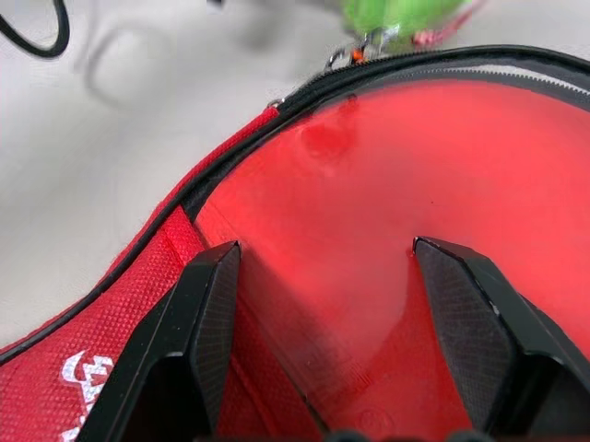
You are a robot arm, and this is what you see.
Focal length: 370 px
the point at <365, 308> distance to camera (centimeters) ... 9.8
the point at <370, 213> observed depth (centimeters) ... 11.0
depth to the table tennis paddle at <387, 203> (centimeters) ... 11.2
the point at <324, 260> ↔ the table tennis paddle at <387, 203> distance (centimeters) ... 2.7
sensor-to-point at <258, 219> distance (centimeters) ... 11.1
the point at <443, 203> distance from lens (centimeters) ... 11.4
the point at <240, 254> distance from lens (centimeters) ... 10.3
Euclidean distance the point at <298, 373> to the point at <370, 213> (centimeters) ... 5.0
